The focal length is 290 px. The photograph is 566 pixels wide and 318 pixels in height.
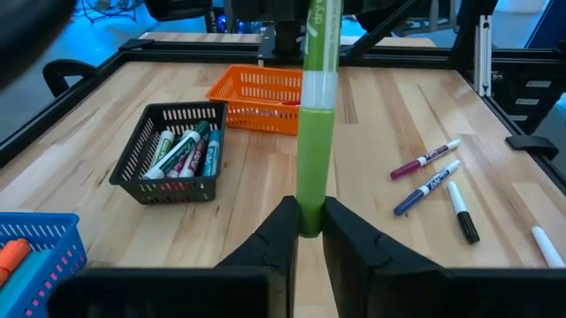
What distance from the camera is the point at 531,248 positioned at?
0.288 metres

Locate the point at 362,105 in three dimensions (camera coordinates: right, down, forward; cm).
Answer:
(13.4, -9.8, 49.7)

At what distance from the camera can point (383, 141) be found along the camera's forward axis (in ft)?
1.378

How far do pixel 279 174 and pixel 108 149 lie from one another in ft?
0.832

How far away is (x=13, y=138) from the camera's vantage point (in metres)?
0.407

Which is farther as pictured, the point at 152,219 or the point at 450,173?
the point at 450,173

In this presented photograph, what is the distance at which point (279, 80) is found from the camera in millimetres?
485

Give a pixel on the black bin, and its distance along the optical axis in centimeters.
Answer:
[175,152], 35.2 centimeters

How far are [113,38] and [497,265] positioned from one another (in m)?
3.811

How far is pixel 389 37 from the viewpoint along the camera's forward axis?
2.312ft

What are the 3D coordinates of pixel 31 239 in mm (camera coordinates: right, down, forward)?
(-240, 74, 269)

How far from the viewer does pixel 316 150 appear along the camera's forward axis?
0.094 meters

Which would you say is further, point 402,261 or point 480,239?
point 480,239

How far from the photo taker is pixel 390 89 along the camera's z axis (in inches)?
21.14

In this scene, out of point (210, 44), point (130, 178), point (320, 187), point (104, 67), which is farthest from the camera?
point (210, 44)

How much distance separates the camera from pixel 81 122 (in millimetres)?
464

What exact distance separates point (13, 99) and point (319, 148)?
308.2cm

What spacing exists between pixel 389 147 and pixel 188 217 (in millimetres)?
286
